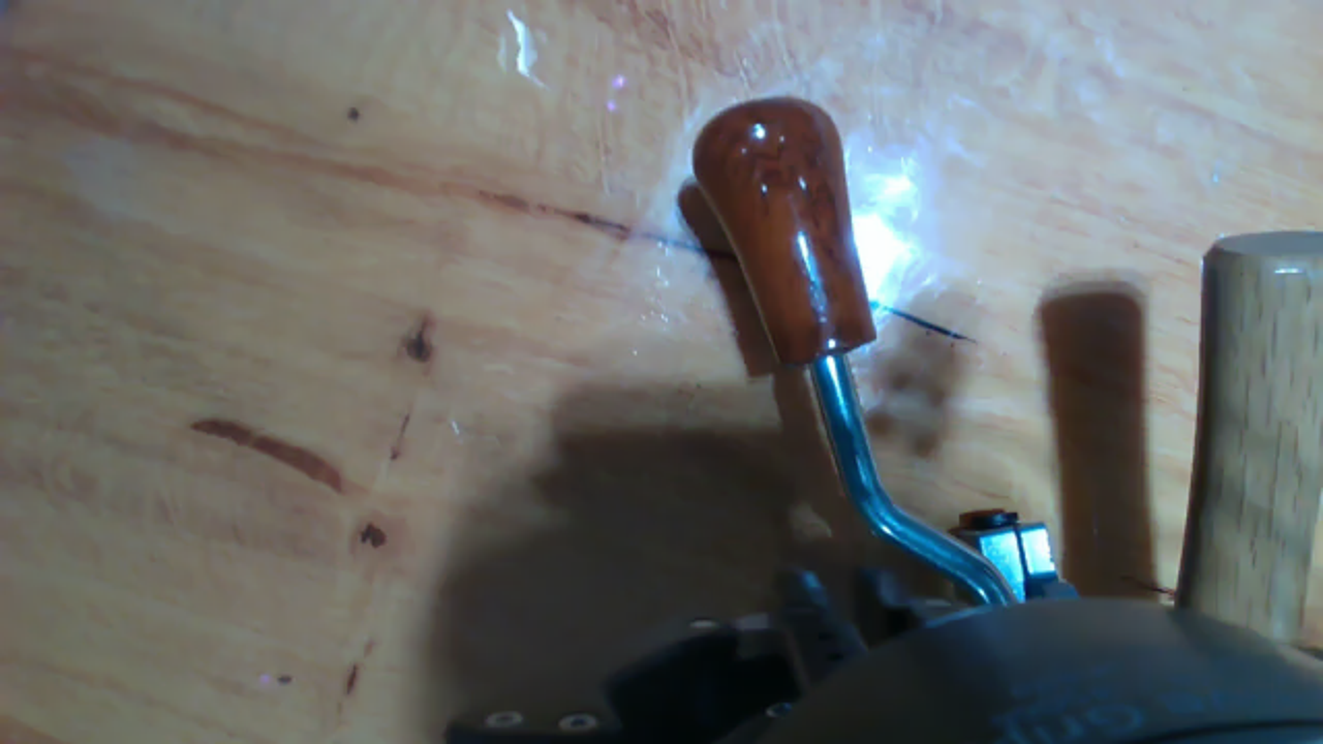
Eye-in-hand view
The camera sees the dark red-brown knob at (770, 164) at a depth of 9.9 inches.
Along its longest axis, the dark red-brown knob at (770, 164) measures 2.9 inches.
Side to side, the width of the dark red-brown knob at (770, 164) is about 1.3 inches.
